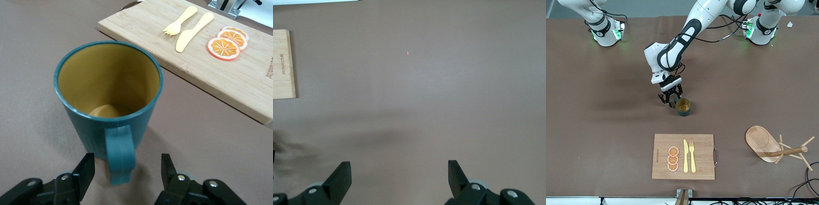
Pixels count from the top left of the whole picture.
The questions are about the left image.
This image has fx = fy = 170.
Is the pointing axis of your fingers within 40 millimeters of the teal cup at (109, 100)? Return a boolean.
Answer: false
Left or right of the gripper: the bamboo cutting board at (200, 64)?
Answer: right
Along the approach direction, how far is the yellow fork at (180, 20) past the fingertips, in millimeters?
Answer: roughly 190 millimeters
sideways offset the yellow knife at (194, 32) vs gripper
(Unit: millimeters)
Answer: right: 121 millimeters
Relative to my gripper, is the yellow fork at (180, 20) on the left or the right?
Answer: right
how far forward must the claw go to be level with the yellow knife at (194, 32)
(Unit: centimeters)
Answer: roughly 17.5 centimeters
